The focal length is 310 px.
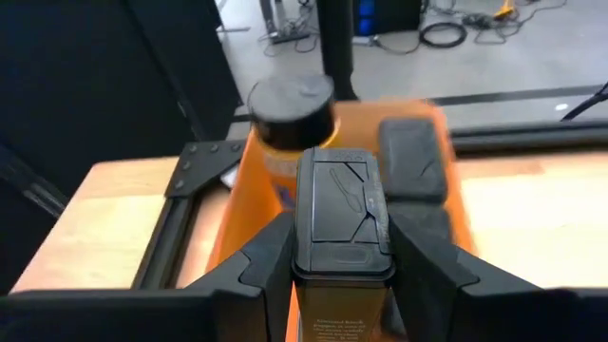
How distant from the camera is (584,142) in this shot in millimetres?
238

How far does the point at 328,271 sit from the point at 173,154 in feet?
3.784

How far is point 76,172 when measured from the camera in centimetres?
76.6

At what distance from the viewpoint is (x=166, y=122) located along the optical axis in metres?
1.075

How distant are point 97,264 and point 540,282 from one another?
12.12 inches

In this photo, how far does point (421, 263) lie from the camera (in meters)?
0.072

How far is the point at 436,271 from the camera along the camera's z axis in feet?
0.214

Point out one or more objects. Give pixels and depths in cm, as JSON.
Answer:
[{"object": "black-lidded jar", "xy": [339, 223], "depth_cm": 9.4}]

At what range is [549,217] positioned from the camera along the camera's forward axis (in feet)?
0.696

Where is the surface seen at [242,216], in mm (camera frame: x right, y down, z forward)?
(-37, 25, 180)

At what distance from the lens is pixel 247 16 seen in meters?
2.597

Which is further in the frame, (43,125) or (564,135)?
(43,125)

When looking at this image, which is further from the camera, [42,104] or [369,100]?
[369,100]

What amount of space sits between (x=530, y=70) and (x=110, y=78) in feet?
6.281

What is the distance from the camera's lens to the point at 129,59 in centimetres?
89.1

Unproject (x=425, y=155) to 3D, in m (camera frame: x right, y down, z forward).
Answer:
(0.061, -0.010, 0.157)

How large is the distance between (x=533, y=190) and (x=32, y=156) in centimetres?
88.9

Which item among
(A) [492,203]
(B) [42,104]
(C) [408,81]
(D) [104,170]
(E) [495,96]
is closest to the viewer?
(A) [492,203]
